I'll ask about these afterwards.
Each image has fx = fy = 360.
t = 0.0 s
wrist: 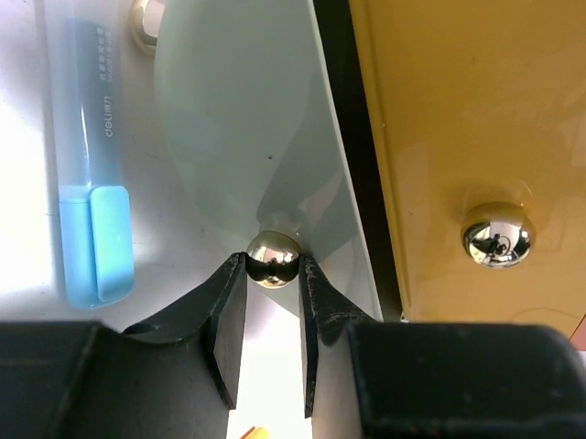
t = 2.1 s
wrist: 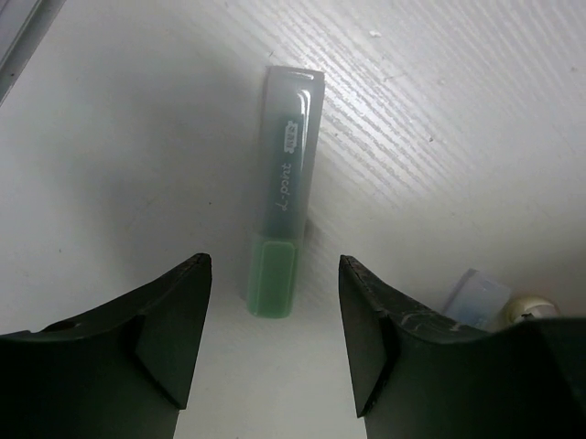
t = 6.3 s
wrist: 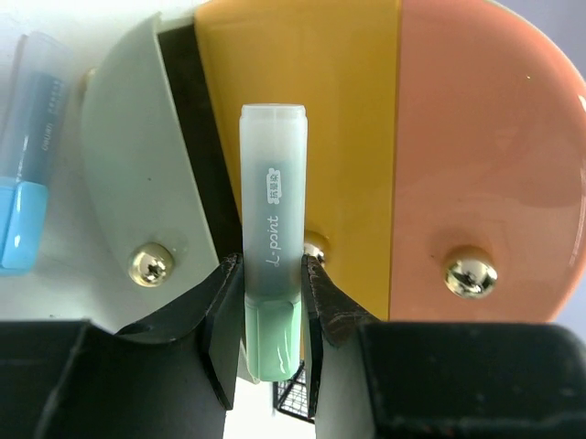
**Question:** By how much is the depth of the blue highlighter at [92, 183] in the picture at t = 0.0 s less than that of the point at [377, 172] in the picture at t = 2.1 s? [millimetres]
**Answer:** 46

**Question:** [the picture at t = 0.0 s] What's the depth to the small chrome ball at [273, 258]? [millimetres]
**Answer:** 137

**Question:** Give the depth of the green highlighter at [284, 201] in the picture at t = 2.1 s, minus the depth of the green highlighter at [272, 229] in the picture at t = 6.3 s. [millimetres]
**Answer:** 34

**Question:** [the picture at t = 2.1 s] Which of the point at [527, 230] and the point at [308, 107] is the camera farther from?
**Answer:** point at [527, 230]

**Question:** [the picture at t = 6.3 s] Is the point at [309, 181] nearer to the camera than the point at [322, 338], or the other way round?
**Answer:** point at [322, 338]

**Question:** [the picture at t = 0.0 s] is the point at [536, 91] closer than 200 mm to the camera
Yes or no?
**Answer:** yes

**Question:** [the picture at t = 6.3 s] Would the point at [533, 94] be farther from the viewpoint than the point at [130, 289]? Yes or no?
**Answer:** no

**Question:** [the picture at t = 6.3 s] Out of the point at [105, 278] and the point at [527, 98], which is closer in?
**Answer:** point at [527, 98]

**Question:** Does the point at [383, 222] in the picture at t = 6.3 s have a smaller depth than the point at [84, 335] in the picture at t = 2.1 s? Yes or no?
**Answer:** no

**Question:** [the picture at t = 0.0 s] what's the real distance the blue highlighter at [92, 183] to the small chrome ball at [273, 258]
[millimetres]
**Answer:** 69

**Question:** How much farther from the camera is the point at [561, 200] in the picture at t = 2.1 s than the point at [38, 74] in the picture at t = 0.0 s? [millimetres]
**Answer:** 63

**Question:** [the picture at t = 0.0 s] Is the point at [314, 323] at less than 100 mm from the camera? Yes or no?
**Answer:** yes

